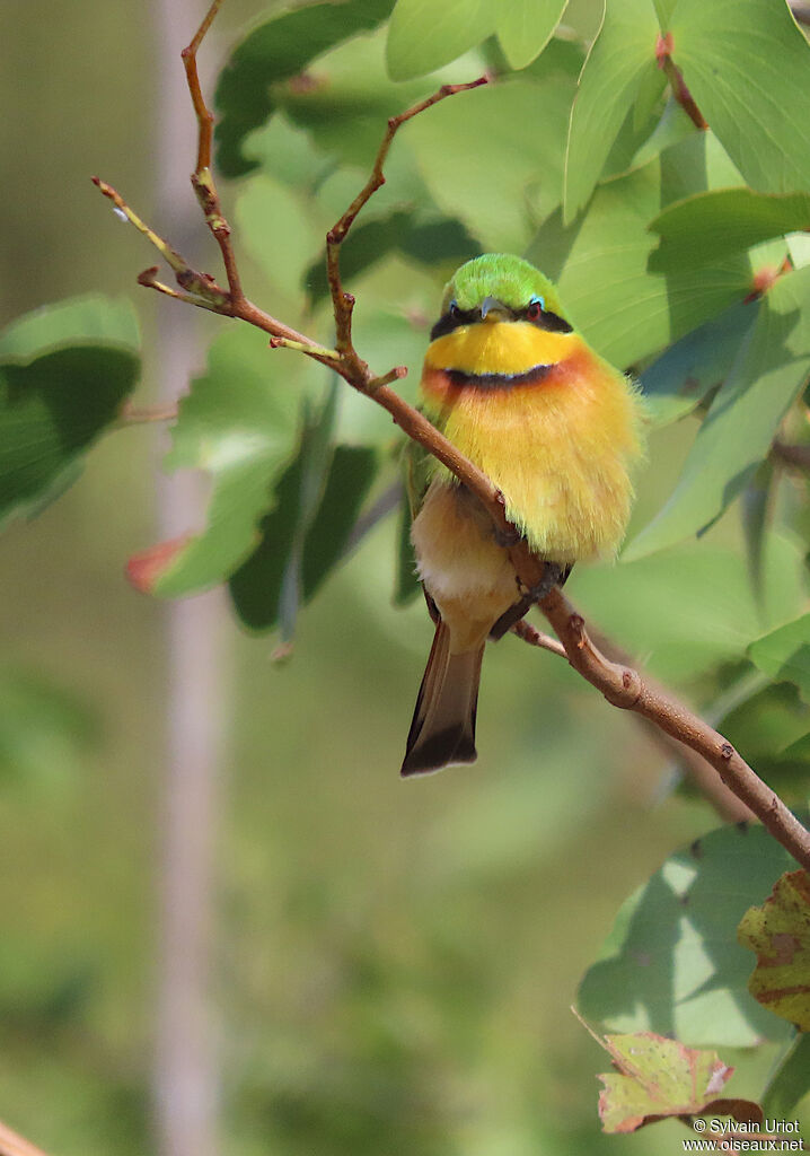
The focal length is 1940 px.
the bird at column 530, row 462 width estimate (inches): 2.7
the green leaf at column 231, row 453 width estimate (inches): 1.3
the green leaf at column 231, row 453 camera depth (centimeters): 58.1
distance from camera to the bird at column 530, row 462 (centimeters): 56.9
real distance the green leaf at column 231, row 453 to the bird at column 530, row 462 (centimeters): 9.0
